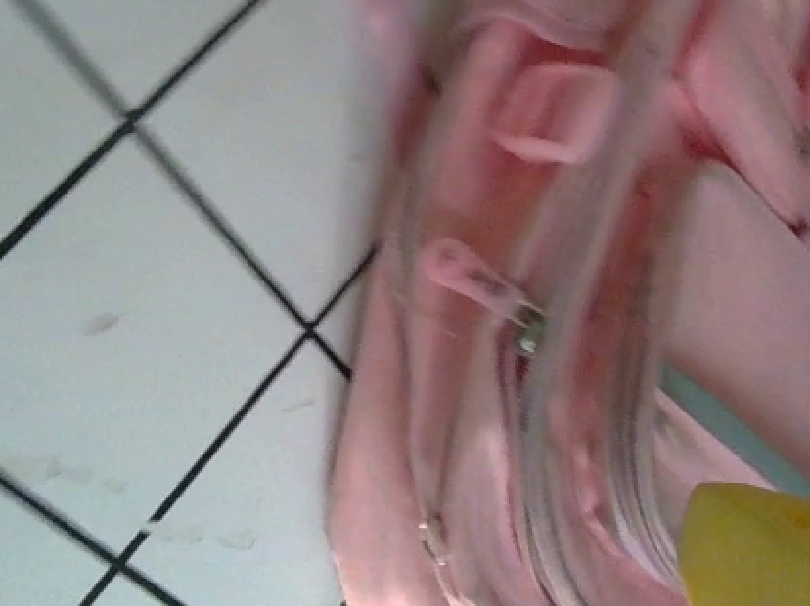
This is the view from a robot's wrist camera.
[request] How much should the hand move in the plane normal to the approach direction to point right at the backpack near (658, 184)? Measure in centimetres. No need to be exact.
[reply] 13 cm to the right, then 3 cm down.
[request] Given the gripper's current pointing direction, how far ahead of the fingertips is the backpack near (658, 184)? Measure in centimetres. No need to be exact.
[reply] 18 cm.
